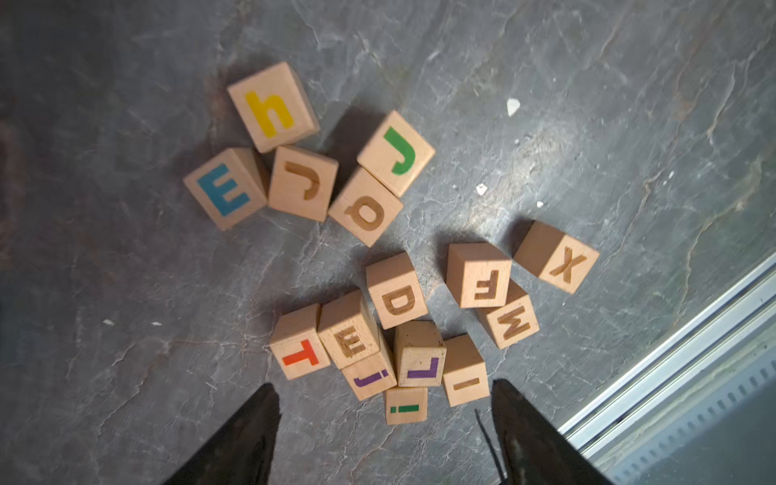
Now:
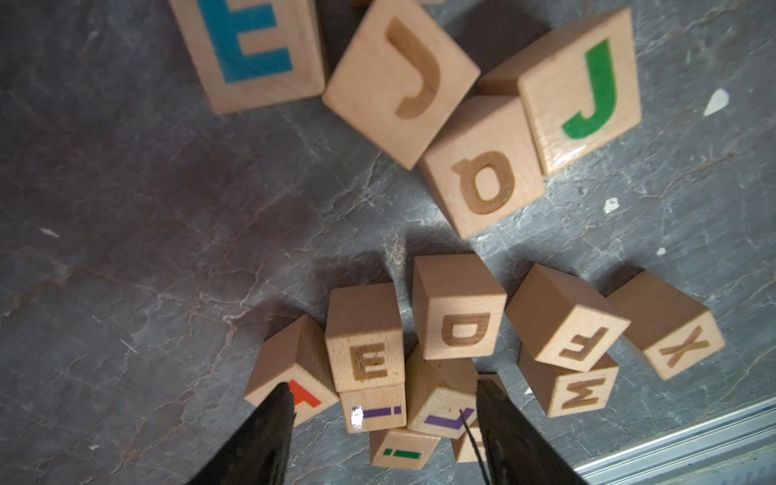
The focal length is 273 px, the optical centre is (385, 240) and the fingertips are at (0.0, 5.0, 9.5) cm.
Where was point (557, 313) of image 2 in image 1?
[460, 271]
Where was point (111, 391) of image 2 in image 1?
[207, 423]
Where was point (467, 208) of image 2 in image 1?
[363, 230]
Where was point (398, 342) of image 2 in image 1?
[362, 322]
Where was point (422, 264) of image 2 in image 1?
[369, 270]
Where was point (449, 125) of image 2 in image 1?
[334, 193]
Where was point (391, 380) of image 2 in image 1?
[370, 351]
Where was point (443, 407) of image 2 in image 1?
[415, 361]
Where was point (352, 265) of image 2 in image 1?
[329, 286]
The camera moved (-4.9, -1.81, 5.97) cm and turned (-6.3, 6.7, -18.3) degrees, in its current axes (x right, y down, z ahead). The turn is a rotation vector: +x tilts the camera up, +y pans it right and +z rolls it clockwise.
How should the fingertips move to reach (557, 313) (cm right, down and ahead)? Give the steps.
Same point in image 1: (460, 271)
Lens distortion: small
Corrected for the turn = (460, 271) rotated by (6.3, -6.7, 18.3) degrees = (418, 257)
Disparity in x = 418 - 557 = -139 px
Pixels from centre = 418 - 385 = 33 px
Depth = (focal length × move right - pixels from centre × move ahead) / disparity = (273 × (-4.9) - 33 × 5.97) / (-139) = (-1337.7 - 197.01) / (-139) = -1534.71 / (-139) = 11.0 cm
Right of the camera ≈ 7.0 cm
Down from the camera ≈ 2.8 cm
Offset = (right, down, depth) - fingertips = (7.0, 2.8, 11.0) - (0.0, 5.0, 9.5) = (7.0, -2.2, 1.5) cm
Between the fingers? no
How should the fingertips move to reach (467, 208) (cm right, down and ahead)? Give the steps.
Same point in image 1: (363, 230)
Lens distortion: small
Corrected for the turn = (363, 230) rotated by (6.3, -6.7, 18.3) degrees = (340, 188)
Disparity in x = 340 - 467 = -127 px
Pixels from centre = 340 - 385 = -45 px
Depth = (focal length × move right - pixels from centre × move ahead) / disparity = (273 × (-4.9) - (-45) × 5.97) / (-127) = (-1337.7 - (-268.65)) / (-127) = -1069.05 / (-127) = 8.4 cm
Right of the camera = (x - centre x) × depth / focal length = (467 - 385) × 8.4 / 273 = 2.5 cm
Down from the camera = (y - centre y) × depth / focal length = (208 - 240) × 8.4 / 273 = -1.0 cm
Offset = (right, down, depth) - fingertips = (2.5, -1.0, 8.4) - (0.0, 5.0, 9.5) = (2.5, -6.0, -1.1) cm
Between the fingers? no
